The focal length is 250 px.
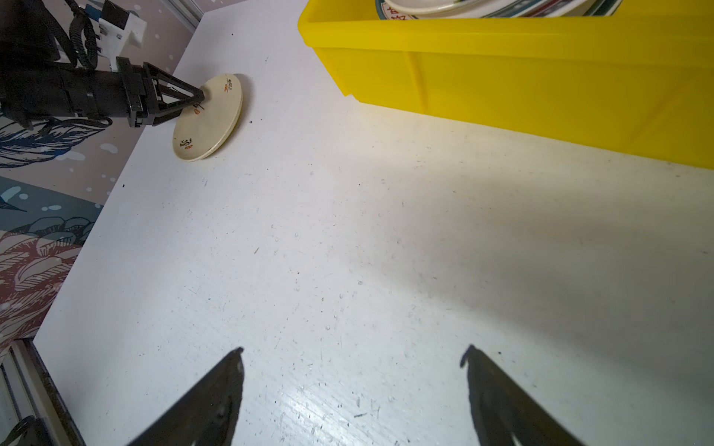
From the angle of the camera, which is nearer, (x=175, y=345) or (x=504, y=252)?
(x=504, y=252)

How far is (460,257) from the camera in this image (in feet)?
0.664

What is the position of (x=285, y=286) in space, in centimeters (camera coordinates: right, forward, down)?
(-7.3, 26.2, 6.5)

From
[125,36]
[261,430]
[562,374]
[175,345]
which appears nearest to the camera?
[562,374]

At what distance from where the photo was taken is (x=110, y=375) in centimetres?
33.5

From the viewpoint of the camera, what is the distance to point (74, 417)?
341 mm

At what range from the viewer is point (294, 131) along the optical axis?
12.90 inches

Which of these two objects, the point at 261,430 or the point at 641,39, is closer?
the point at 641,39

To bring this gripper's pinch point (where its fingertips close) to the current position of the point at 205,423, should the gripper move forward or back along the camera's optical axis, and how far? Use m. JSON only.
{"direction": "back", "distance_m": 0.023}

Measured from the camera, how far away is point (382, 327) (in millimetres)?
211

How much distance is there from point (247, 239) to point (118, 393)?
25.2 cm

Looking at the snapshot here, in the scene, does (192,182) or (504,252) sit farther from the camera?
(192,182)

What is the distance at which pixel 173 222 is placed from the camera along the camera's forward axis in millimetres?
377

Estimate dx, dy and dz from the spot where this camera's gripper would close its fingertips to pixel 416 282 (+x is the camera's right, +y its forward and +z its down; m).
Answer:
(0.051, 0.115, -0.002)

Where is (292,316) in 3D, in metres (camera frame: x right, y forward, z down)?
(-0.062, 0.249, 0.089)

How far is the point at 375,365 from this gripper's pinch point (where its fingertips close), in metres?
0.125

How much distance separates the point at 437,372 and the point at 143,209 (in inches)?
19.58

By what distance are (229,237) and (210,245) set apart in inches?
1.31

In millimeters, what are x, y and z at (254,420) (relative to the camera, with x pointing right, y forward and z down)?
(-93, 233, 174)

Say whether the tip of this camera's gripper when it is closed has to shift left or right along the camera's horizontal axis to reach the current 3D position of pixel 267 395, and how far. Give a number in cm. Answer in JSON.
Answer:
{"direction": "left", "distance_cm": 8.2}

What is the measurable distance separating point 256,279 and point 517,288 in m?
0.250

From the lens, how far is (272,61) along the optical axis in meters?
0.399

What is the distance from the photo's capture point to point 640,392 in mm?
143

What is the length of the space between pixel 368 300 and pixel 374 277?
0.78 inches

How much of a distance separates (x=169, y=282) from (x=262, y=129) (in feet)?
0.769

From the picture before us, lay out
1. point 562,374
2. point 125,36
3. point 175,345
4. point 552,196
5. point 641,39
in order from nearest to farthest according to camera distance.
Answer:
point 641,39 → point 562,374 → point 552,196 → point 175,345 → point 125,36

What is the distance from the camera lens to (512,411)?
6.8 cm
